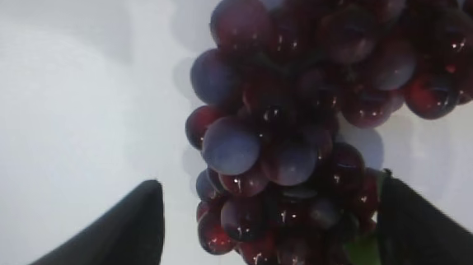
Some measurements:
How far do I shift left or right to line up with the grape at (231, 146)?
The off-center distance of the grape at (231, 146) from the gripper centerline is 12 millimeters to the left.
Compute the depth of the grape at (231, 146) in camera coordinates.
Measured from the camera, the grape at (231, 146) is 119 millimeters away.
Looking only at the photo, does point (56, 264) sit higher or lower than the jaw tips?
In the photo, point (56, 264) appears lower than the jaw tips.
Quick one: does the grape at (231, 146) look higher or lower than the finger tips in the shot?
The grape at (231, 146) is higher in the shot.
